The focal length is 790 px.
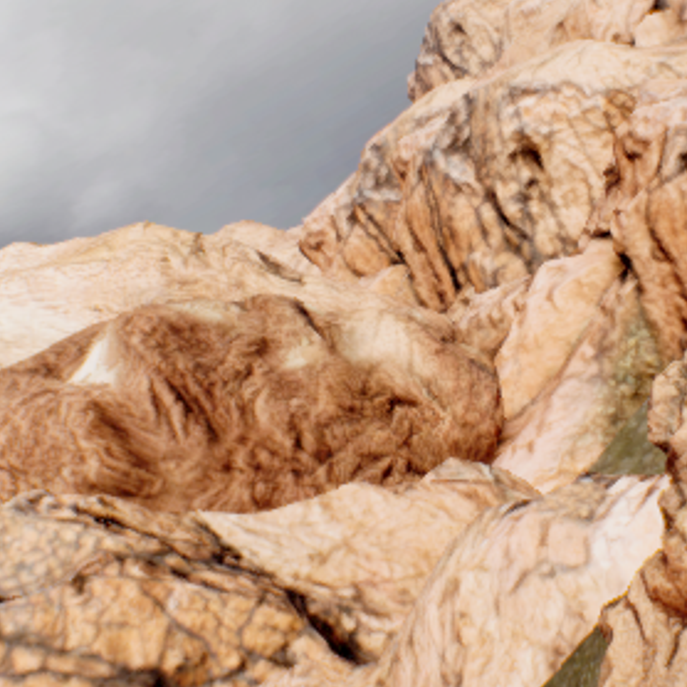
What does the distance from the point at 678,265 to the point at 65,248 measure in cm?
2826

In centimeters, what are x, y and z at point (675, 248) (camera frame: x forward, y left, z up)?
(2576, -1155, 331)

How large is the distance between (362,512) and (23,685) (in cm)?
1006

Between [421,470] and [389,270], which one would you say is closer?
[421,470]

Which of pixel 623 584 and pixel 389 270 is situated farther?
pixel 389 270

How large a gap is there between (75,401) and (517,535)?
14.3 meters

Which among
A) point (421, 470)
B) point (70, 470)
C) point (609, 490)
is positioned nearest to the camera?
point (609, 490)

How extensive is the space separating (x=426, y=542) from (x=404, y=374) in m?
7.55

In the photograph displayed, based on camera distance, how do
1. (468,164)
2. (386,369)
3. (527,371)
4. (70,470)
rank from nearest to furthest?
(70,470) < (386,369) < (527,371) < (468,164)

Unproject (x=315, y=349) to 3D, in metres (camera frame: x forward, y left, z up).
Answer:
(28.12, 0.80, -0.07)

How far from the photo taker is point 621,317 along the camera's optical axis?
92.8ft

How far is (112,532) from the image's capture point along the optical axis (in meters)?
20.5

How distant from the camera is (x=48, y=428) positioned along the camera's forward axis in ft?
75.7

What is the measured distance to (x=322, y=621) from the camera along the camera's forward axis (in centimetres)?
2075

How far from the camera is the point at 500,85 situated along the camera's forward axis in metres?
45.5

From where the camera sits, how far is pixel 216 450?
24112mm

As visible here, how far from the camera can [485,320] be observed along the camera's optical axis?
36.4 m

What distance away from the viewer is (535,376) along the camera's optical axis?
32262mm

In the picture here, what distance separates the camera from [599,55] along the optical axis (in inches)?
1706

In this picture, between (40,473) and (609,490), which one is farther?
(40,473)

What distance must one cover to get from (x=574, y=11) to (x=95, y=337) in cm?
4867

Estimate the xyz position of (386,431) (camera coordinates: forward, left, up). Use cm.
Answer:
(2737, -164, -283)

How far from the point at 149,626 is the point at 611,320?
18.4m
